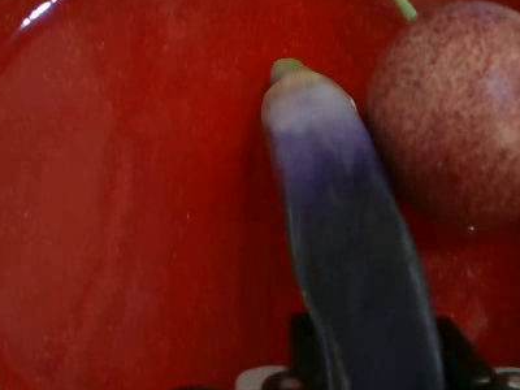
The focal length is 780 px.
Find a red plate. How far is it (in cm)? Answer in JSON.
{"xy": [51, 243], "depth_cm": 25.6}
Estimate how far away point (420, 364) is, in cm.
16.2
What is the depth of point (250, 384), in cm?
15.2
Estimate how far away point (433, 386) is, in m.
0.158
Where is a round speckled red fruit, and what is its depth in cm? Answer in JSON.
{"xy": [476, 116], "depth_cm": 20.9}
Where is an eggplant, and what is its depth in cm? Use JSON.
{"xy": [377, 369], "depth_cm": 16.4}
